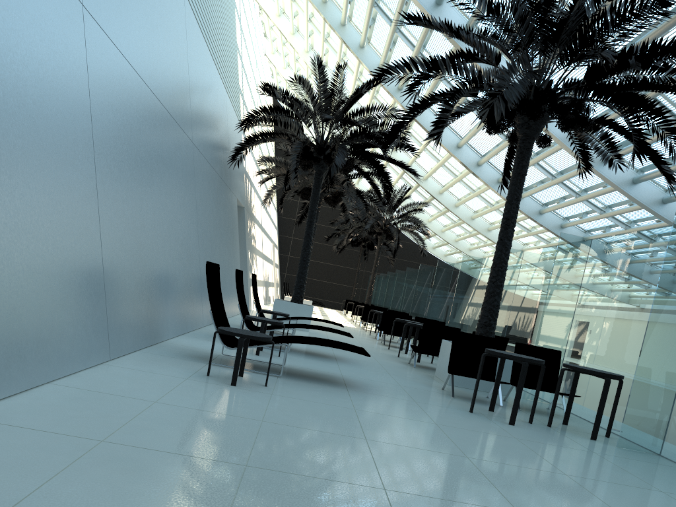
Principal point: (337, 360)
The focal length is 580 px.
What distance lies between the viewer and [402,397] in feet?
22.9

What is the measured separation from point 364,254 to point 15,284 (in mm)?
34922

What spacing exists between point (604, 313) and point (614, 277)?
51 centimetres

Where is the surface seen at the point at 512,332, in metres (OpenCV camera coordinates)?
(3.49, -0.56, 11.51)

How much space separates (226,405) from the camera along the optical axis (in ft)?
15.5

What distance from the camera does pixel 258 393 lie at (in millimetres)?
5470

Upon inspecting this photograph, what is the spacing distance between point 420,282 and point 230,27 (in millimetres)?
9751

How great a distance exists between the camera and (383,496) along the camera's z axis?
325 cm

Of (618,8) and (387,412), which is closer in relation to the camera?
(387,412)

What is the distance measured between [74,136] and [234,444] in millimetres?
3221

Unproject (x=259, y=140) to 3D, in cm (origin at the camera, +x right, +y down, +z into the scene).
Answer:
(-194, -539, 1413)

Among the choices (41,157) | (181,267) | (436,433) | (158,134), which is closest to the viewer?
(41,157)

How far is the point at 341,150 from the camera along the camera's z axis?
519 inches

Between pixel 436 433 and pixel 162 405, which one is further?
pixel 436 433

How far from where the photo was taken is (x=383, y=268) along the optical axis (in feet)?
130

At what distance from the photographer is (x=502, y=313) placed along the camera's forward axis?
11.8 metres

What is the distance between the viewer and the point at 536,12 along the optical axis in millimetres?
8494

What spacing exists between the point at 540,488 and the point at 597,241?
5913 millimetres

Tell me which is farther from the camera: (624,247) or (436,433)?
(624,247)

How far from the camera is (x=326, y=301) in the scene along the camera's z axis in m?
39.6

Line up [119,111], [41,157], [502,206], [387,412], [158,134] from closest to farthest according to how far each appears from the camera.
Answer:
[41,157]
[387,412]
[119,111]
[158,134]
[502,206]

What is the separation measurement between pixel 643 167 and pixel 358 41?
1070 centimetres

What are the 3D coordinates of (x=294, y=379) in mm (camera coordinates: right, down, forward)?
(-513, 218, 6727)
